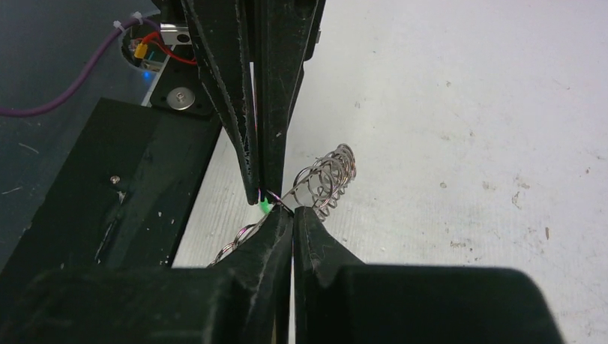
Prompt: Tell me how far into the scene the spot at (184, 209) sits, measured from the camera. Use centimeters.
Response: Approximately 30.7 cm.

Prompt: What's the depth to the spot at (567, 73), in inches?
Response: Approximately 16.4 in.

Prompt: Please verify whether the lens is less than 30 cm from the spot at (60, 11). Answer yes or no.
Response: No.

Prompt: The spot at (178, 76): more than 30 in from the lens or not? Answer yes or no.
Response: No.

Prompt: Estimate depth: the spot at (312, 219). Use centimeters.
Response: Approximately 12.2 cm.

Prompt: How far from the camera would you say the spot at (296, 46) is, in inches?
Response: Approximately 4.6 in.

